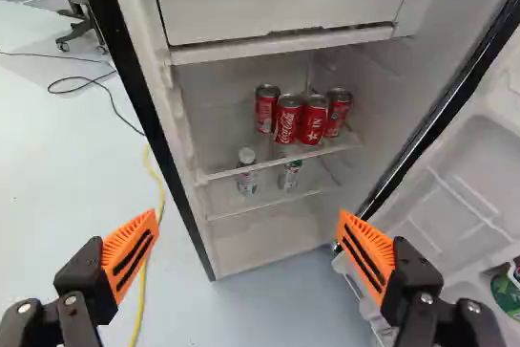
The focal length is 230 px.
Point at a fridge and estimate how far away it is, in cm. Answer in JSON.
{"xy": [420, 20], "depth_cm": 34.7}
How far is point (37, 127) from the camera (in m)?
1.159
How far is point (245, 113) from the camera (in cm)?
69.3
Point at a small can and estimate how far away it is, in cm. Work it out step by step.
Location: (267, 94)
Edge pixels: (265, 133), (268, 84)
Apparent span = sqrt((268 - 265)^2 + (133 - 84)^2) = 49 px
Real span ≈ 10.9 cm
Distance = focal length * real span / apparent span = 230 * 10.9 / 49 = 51.2 cm
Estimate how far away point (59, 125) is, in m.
1.171
